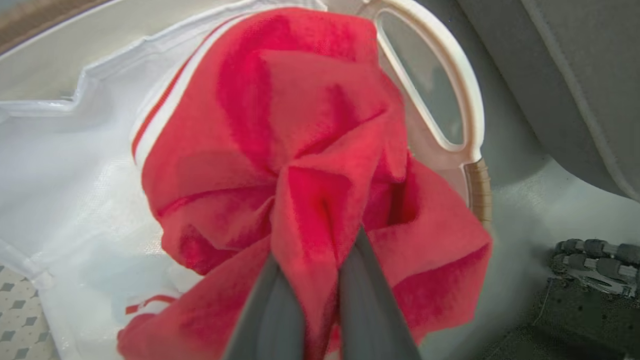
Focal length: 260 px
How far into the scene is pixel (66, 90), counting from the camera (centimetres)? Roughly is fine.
Around 13cm
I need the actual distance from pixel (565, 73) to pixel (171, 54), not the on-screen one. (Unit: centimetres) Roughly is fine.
Around 34cm
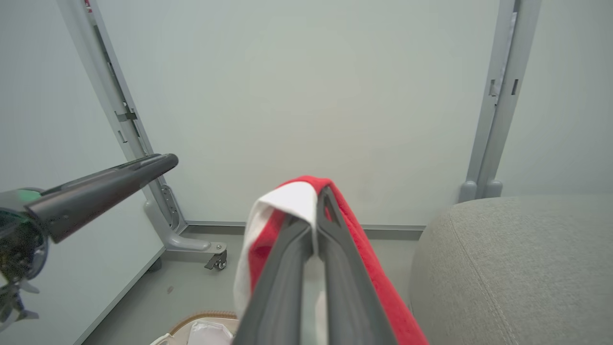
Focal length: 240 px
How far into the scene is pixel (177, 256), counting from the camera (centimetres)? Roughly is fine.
Around 83cm
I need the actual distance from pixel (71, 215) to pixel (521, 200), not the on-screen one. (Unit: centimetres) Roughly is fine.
Around 53cm
